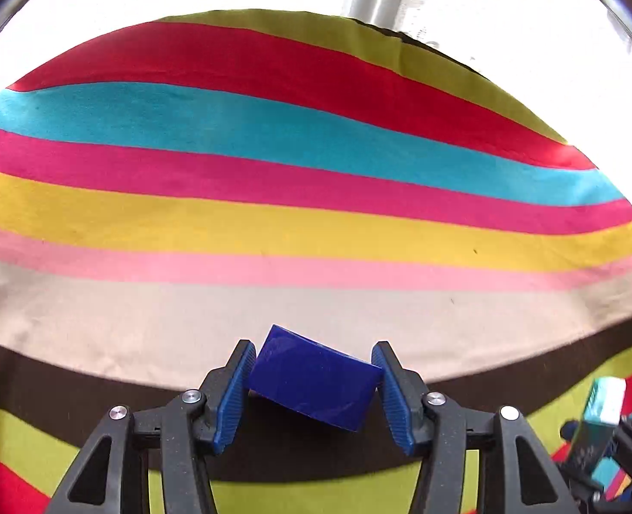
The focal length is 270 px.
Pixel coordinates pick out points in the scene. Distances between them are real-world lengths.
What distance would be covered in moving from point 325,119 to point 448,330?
213 mm

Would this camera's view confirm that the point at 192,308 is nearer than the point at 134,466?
No

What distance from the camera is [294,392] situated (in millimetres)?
89

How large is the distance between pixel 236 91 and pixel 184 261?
0.183 metres

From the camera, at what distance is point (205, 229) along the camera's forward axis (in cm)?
16.6

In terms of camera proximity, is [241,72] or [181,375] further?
[241,72]

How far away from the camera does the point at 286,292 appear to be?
0.148 m

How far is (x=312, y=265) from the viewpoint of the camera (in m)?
0.162

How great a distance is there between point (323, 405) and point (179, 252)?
0.125m

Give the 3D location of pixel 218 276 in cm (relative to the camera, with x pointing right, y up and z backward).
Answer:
(-5.7, -1.1, -14.6)

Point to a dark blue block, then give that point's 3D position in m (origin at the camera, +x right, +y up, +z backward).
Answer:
(312, 383), at (-0.001, -0.047, -0.090)

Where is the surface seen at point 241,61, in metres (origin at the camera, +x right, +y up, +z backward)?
(-0.076, 0.207, -0.214)

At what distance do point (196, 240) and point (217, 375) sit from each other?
10.2cm

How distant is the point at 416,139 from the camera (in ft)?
0.877

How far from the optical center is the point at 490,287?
7.03 inches

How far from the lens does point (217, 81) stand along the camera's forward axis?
215mm

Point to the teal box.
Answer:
[604, 409]

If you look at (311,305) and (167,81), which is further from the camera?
(167,81)

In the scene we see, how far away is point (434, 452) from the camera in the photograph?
4.7 centimetres
